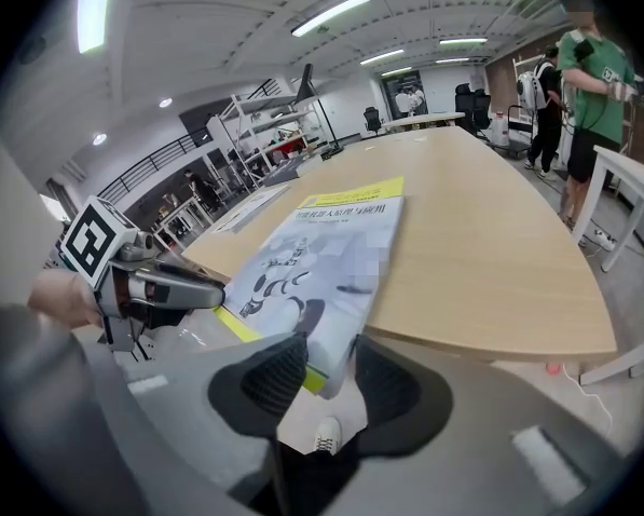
Quick one: depth of pixel 383,168 (mm)?
roughly 344 mm
Quick one: depth of pixel 355,177 (mm)?
roughly 364 mm
Quick one: depth of pixel 443,258 (mm)?
roughly 127 mm
Quick one: depth of pixel 258,209 (mm)?
roughly 450 mm
Quick one: depth of pixel 464,209 (mm)?
roughly 155 mm
